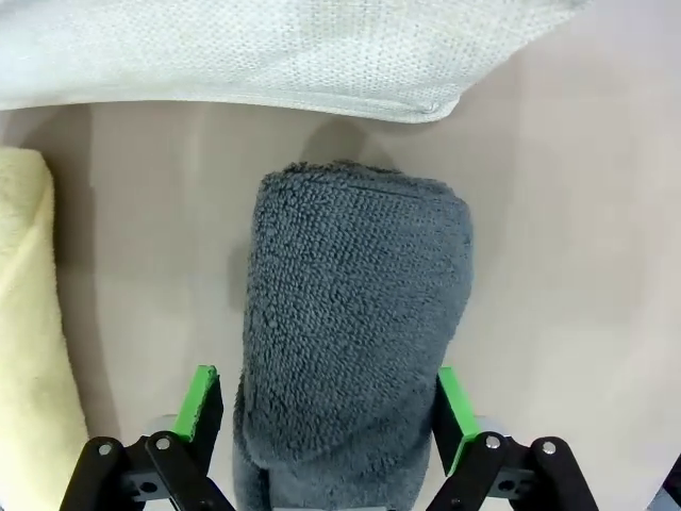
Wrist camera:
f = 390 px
### For this image, determine the depth of the grey towel located at x=356, y=319. In millimeters, please. Leave out the unit.
101

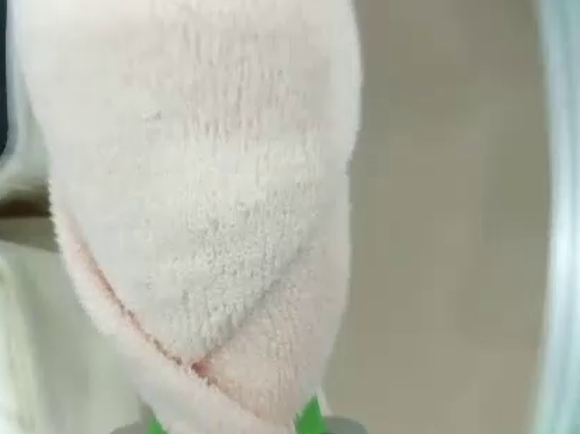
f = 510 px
### For this image, determine the depth of the pale pink-cream towel located at x=205, y=188. In millimeters, please. Leave out the unit.
84

